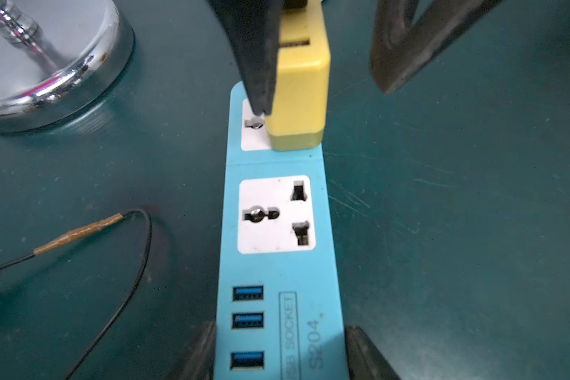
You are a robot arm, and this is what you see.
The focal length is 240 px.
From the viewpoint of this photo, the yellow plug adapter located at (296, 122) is 96 mm away.
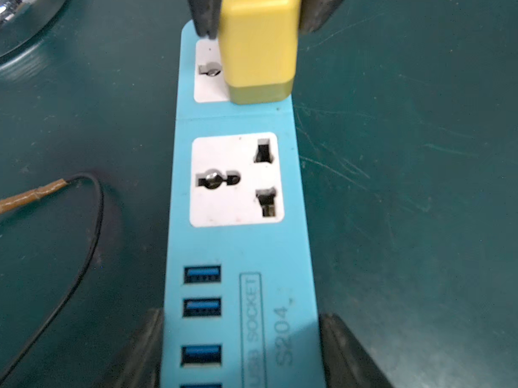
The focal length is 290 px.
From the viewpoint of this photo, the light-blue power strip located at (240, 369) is 74 mm away.
